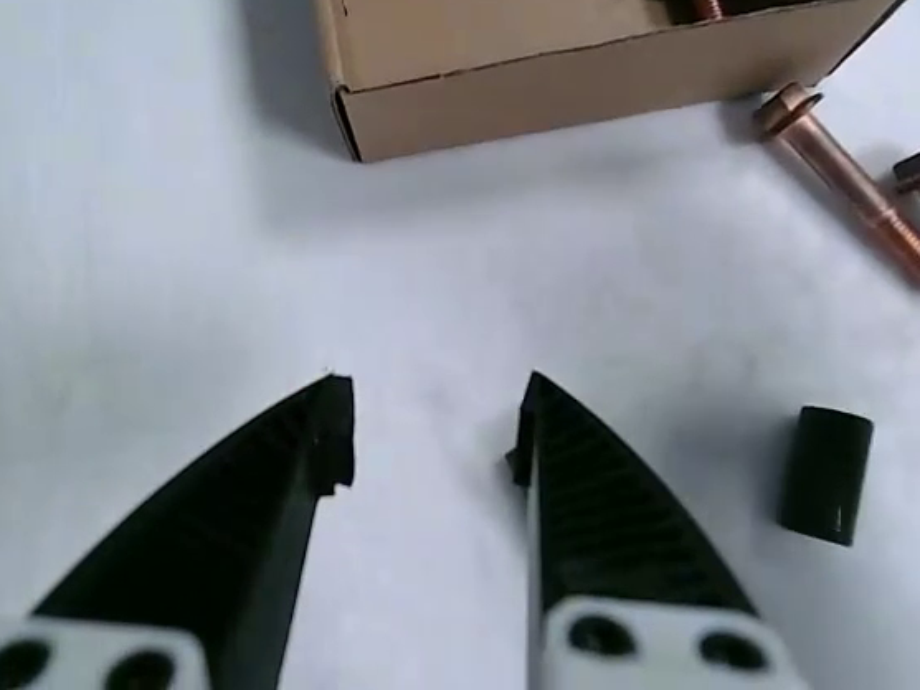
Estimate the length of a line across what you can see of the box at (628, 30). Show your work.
Real size ≈ 15.2 cm
Endpoints: (319, 30), (874, 30)
Size in pixels = 874 - 319 = 555 px
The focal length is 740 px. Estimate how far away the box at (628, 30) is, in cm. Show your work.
Distance from the camera = focal length × real size / size in pixels = 740 × 15.2 / 555 = 20.3 cm
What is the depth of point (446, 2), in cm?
25.3
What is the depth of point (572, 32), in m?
0.25
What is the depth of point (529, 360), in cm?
22.5
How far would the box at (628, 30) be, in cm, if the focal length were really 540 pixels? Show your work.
Distance from the camera = focal length × real size / size in pixels = 540 × 15.2 / 555 = 14.8 cm
